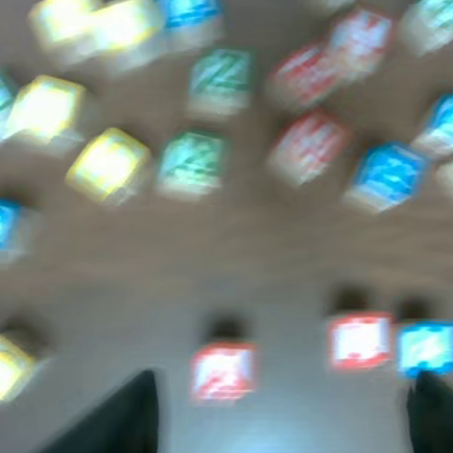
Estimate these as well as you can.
Q: Robot, how far are your fingertips from the cube at (104,176)?
A: 231 mm.
